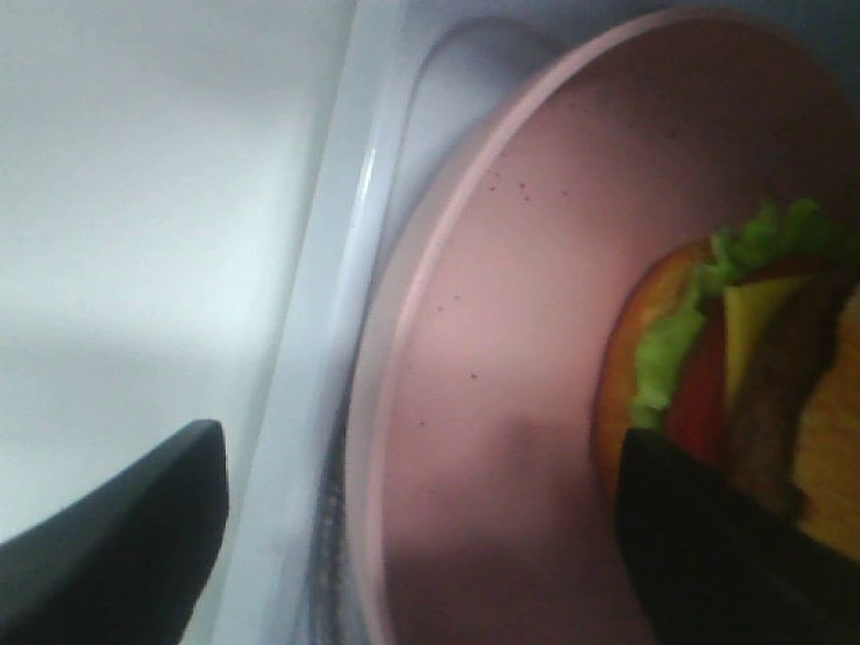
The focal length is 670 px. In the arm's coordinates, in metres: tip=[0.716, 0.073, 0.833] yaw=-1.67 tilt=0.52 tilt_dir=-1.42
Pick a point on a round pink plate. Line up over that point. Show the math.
Round pink plate: pixel (497, 336)
Going straight down, the gripper lands at: (346, 400)
Gap right in the picture ≈ 0.036 m
Gap up in the picture ≈ 0.013 m
Picture right, in the arm's axes = (cos(yaw), sin(yaw)) = (cos(-1.67), sin(-1.67)) = (-0.099, -0.995)
Picture up, in the arm's axes = (-sin(yaw), cos(yaw)) = (0.995, -0.099)
Move = gap right × picture right + gap up × picture up = 0.036 × (-0.099, -0.995) + 0.013 × (0.995, -0.099) = (0.009, -0.037) m
Target = tip + move = (0.716, 0.073) + (0.009, -0.037) = (0.725, 0.036) m
Length of the move = √(0.009² + (-0.037)²) = 0.038 m
Lined up before moving (within 0.02 m)? 0.038 ≥ 0.02, so no
